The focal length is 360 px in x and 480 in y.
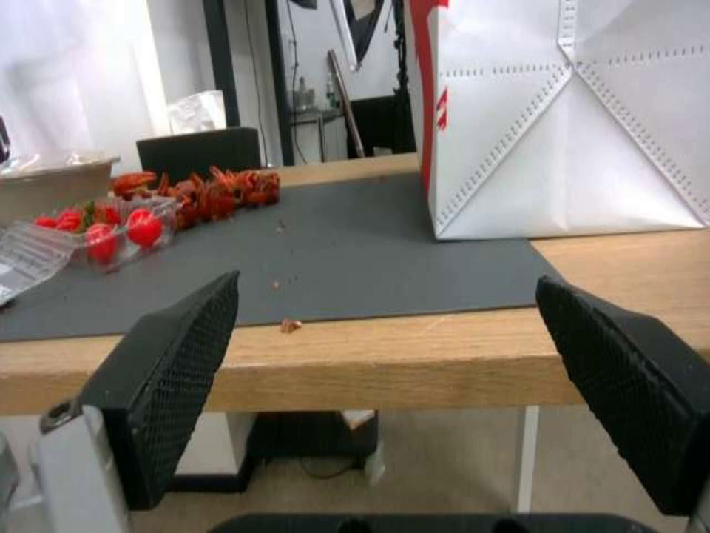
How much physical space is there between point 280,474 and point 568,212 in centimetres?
115.8

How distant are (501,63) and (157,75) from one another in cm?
79.7

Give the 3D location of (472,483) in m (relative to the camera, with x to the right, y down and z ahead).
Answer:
(0.363, 0.508, 1.124)

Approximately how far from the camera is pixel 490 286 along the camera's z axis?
0.210 metres

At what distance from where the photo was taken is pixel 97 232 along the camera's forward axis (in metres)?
0.317

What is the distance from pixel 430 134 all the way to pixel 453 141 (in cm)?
2.9

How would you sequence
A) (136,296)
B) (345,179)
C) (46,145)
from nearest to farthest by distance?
(136,296)
(345,179)
(46,145)

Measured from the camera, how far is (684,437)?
6.7cm

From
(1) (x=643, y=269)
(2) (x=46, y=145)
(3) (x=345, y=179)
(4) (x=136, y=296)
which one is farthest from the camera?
(2) (x=46, y=145)

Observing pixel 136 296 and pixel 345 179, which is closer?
pixel 136 296

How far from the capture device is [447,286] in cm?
21.6

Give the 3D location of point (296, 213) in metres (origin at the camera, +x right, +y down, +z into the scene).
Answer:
(-0.074, -0.050, 0.427)

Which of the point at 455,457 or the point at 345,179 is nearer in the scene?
the point at 345,179

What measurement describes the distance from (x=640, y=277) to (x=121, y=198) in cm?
53.6

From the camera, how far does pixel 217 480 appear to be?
3.780 feet

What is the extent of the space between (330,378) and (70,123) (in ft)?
3.309

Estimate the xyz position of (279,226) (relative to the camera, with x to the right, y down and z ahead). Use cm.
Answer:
(-8.5, -3.4, 38.2)

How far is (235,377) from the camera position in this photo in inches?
6.64

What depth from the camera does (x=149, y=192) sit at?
493 mm

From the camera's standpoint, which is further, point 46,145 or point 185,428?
point 46,145

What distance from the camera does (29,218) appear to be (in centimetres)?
51.4

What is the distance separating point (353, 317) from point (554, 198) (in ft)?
0.573

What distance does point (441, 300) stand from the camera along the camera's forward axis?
202 millimetres
